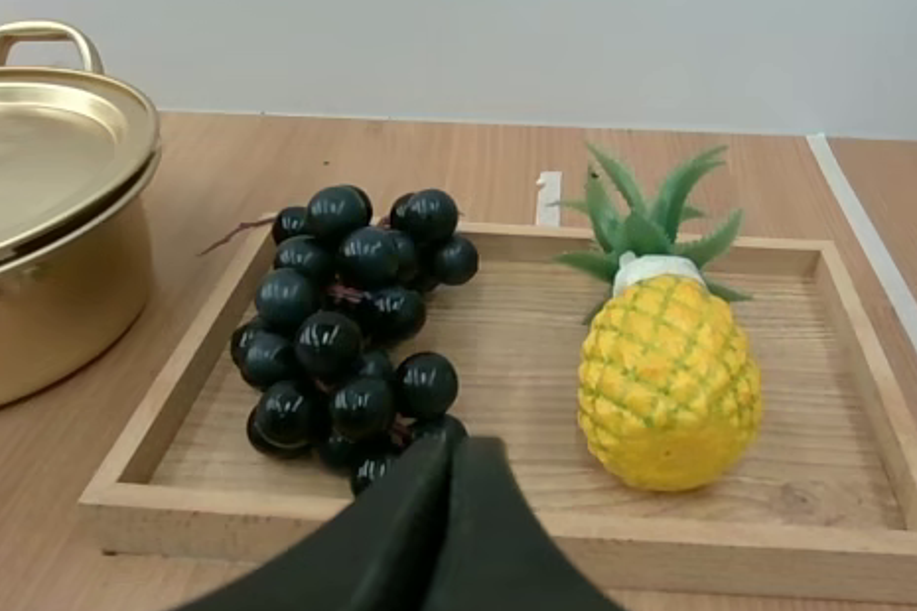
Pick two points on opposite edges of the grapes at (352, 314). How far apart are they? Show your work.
Physical size ≈ 10.0 cm
Edges: (339, 474), (363, 193)
Apparent size = √((363 − 339)² + (474 − 193)²) = 282 px
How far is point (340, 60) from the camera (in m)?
0.470
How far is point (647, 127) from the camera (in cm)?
48.4
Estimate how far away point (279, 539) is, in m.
0.230
